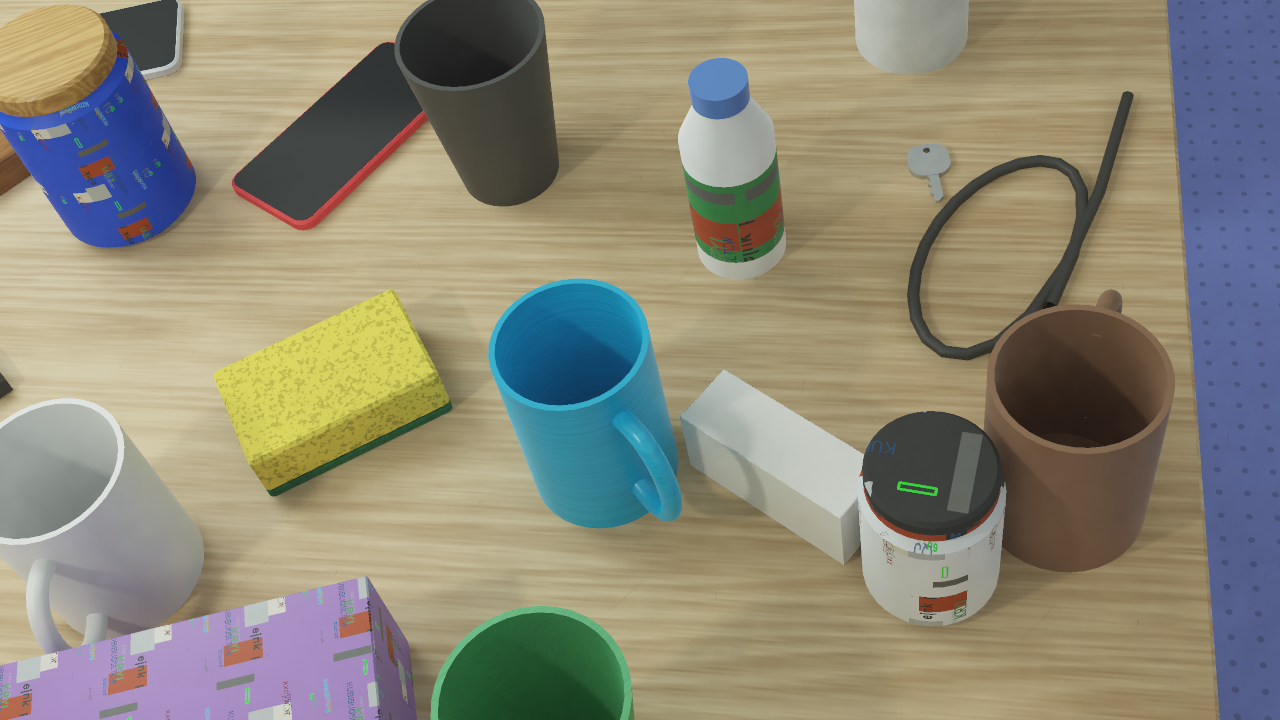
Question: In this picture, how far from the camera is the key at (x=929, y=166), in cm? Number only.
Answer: 88.0

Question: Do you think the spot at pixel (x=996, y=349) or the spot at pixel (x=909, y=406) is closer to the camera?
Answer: spot at pixel (x=996, y=349)

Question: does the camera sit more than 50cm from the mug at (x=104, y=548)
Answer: Yes.

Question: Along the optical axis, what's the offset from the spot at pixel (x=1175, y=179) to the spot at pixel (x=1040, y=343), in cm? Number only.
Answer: -15.0

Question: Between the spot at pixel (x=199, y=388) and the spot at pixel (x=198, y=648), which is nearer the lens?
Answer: spot at pixel (x=198, y=648)

